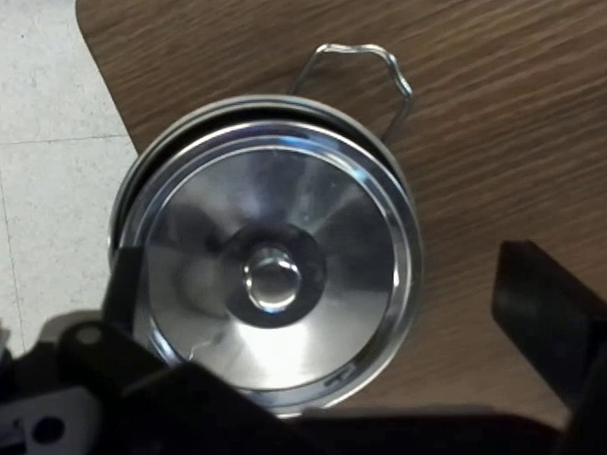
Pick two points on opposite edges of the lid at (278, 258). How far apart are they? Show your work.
Real size ≈ 8.2 cm
Edge pixels: (139, 192), (409, 320)
Size in pixels = √((409 - 139)² + (320 - 192)²) = 299 px
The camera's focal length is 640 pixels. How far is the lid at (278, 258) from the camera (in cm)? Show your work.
Distance = focal length × real size / size in pixels = 640 × 8.2 / 299 = 17.6 cm
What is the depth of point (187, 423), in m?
0.087
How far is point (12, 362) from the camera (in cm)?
11.2
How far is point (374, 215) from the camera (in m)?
0.169
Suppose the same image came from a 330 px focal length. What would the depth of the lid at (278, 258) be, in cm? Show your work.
Distance = focal length × real size / size in pixels = 330 × 8.2 / 299 = 9.1 cm
